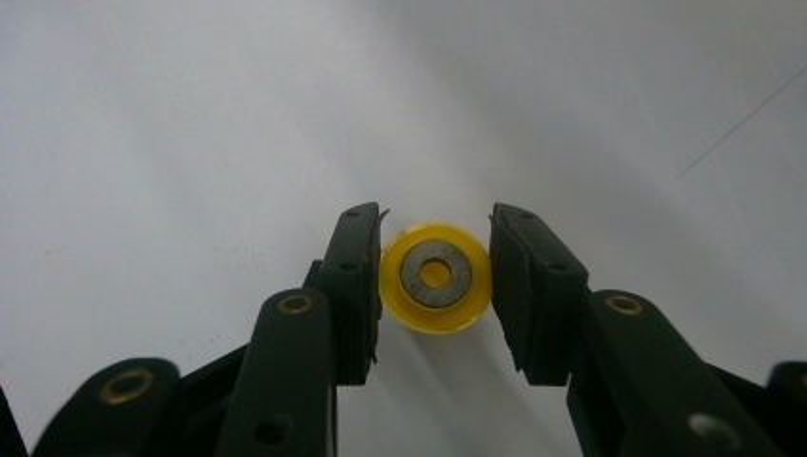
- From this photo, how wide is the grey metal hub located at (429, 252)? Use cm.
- 1.5 cm
